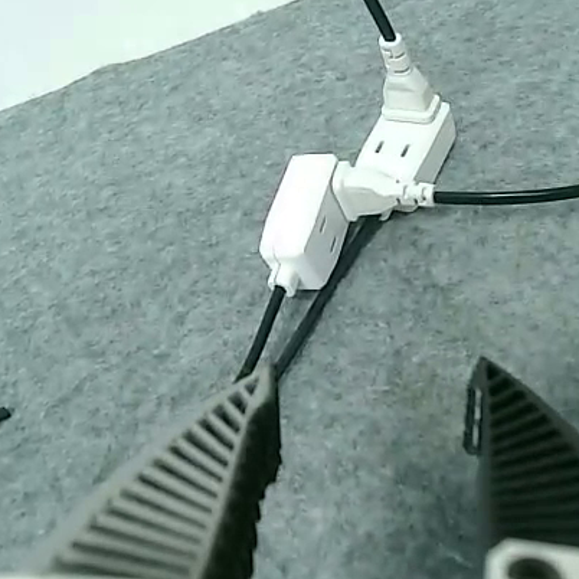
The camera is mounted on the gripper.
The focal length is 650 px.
How long is the corded plug near (x=307, y=225), measured along its longest visible side?
Options: 3.4 cm | 5.6 cm | 2.0 cm | 9.3 cm
Answer:
5.6 cm
Check whether the corded plug near (x=307, y=225) measures more than 1.3 cm from side to side.
Options: Yes | No
Answer:
Yes
What is the distance between the camera and the corded plug near (x=307, y=225)?
Options: 15.3 cm | 23.9 cm
Answer:
23.9 cm
